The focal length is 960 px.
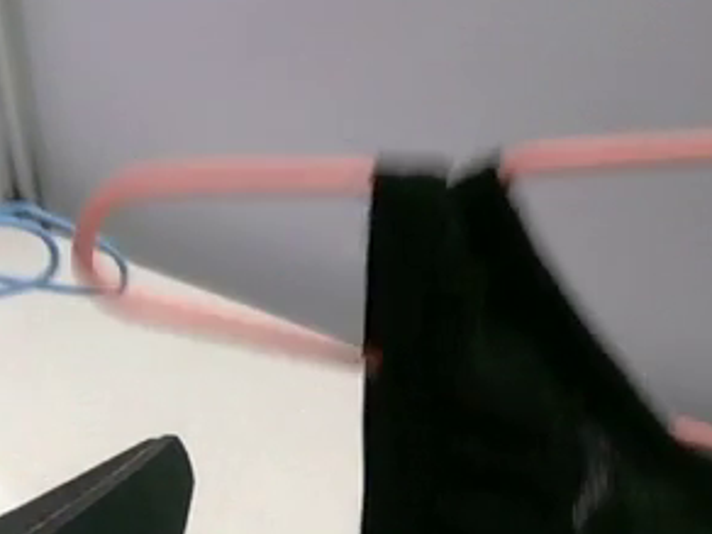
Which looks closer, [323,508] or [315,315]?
[323,508]

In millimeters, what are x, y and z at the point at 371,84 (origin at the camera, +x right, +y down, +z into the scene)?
(15, -144, 781)

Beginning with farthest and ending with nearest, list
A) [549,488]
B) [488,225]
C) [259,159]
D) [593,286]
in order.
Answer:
[259,159] → [593,286] → [549,488] → [488,225]

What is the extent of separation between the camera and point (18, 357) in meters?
0.81

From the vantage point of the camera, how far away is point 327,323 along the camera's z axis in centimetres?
94.6

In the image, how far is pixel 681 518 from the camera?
0.838ft

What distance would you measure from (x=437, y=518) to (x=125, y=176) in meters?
0.76

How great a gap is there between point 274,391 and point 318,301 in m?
0.16

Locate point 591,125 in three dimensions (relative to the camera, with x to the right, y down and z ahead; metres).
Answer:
(0.178, -0.106, 0.716)

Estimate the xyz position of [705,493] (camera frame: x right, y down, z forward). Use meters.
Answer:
(0.096, 0.062, 0.251)

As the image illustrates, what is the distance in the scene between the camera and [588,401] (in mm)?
233

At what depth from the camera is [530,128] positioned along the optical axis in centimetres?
74.0

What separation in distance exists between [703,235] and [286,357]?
1.187 feet

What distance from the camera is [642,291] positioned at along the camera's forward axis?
773 mm

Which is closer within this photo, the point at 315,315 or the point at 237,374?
the point at 237,374

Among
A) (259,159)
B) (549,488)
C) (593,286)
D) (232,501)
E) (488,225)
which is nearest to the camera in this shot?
(488,225)

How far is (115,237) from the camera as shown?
3.318ft

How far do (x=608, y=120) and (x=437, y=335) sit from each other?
1.746ft

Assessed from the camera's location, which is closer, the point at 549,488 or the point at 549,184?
the point at 549,488

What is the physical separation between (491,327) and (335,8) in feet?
1.90

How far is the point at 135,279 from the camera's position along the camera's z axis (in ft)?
2.97

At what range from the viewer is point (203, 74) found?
33.43 inches

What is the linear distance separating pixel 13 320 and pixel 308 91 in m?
0.31
